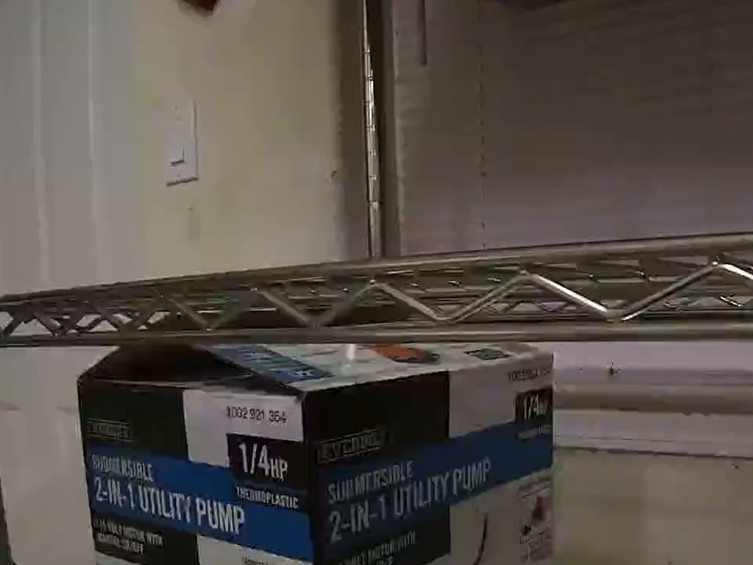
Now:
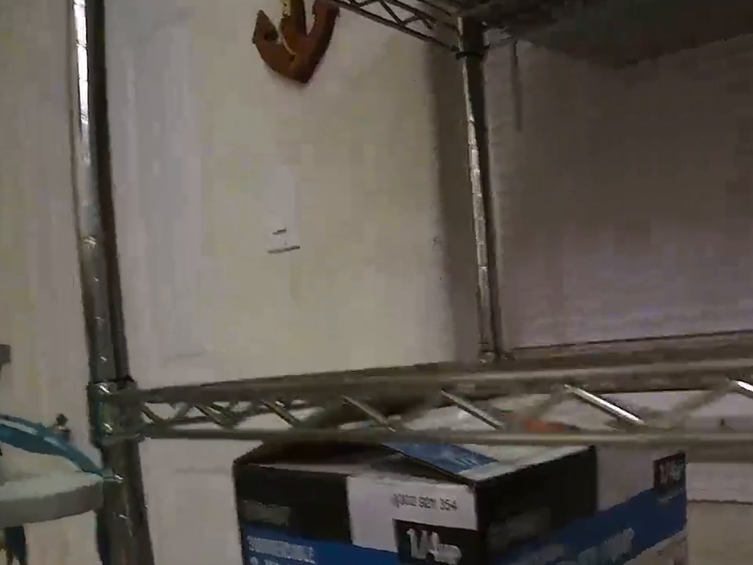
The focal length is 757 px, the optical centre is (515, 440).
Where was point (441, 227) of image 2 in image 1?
[340, 163]
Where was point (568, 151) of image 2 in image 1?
[473, 93]
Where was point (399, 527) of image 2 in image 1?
[231, 441]
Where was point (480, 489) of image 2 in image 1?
[310, 400]
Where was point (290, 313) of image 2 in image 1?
[186, 248]
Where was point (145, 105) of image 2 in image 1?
[51, 31]
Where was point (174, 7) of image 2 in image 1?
out of view
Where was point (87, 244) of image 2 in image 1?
out of view
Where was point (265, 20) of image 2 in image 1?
out of view
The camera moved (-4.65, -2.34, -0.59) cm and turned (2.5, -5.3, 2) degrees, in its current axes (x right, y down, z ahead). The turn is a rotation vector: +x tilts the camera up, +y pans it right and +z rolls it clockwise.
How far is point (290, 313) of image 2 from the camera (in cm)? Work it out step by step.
Same point in image 1: (186, 248)
Lens distortion: too large to triangulate
Depth by eye ≈ 111.7 cm
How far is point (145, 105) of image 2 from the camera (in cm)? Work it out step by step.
Same point in image 1: (51, 31)
Lens distortion: too large to triangulate
Depth by eye ≈ 130.2 cm
